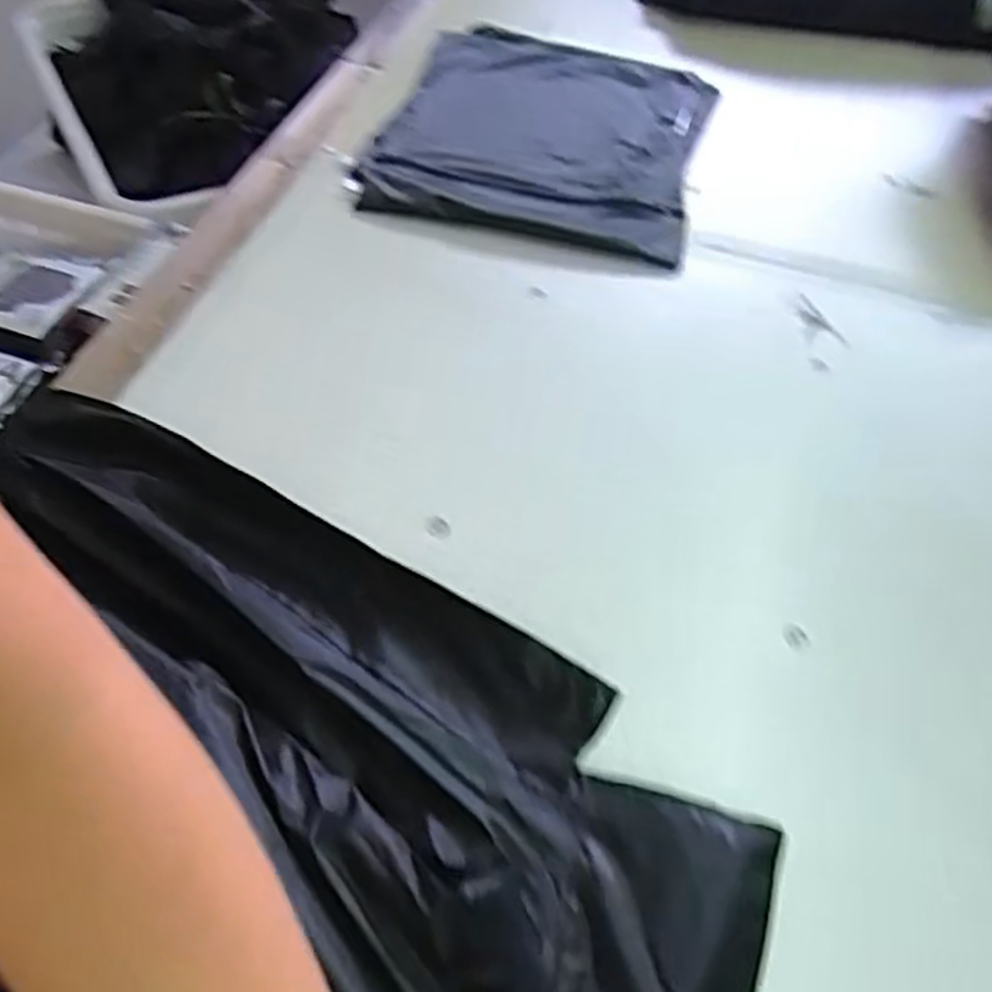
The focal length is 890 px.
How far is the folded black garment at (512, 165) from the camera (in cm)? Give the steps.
Opposite edges: (352, 171), (686, 239)
Actual size ≈ 32.1 cm
Size in the image = √((686 - 352)² + (239 - 171)²) = 341 px
Depth = focal length · actual size / size in the image = 890 · 32.1 / 341 = 83.8 cm
